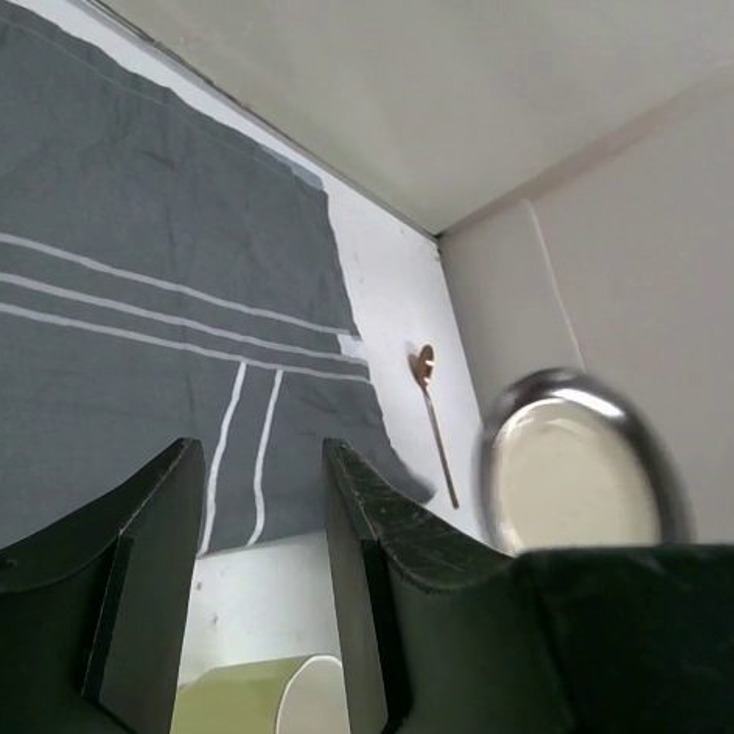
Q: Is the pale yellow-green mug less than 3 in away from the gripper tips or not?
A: no
